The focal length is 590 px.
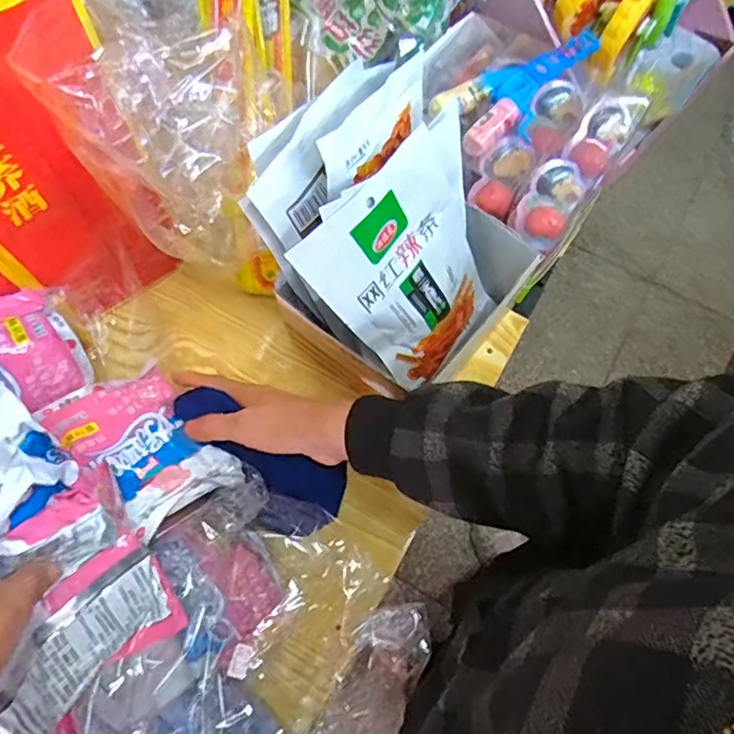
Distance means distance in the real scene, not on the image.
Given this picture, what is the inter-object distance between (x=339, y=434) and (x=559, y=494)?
0.525 feet

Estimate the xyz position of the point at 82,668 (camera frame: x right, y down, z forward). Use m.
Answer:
(-0.174, 0.185, 0.362)

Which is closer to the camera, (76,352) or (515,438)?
(515,438)

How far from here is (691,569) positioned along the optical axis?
9.42 inches

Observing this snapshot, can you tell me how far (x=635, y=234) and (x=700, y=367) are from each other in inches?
16.33

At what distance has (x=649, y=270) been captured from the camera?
1.64 m

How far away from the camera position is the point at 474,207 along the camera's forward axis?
0.53m

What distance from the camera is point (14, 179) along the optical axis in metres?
0.42

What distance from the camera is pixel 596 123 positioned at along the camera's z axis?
555mm

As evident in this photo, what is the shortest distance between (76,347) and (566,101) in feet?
1.66

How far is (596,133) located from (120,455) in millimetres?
524

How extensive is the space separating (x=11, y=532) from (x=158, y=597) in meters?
0.12

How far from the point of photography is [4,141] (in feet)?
1.30

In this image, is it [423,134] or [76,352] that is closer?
[423,134]

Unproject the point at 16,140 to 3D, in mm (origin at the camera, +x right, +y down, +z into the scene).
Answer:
(-242, -156, 405)

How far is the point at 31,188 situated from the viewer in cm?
44.1

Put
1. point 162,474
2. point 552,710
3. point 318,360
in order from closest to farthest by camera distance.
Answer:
point 552,710, point 162,474, point 318,360

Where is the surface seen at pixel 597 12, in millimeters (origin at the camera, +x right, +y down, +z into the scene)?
(231, -355, 589)

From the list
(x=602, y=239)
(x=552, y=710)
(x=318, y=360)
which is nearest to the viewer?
(x=552, y=710)

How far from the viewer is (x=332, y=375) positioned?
1.989ft

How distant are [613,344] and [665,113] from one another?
3.184 feet

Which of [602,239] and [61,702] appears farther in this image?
[602,239]

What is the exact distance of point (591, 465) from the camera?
1.186ft
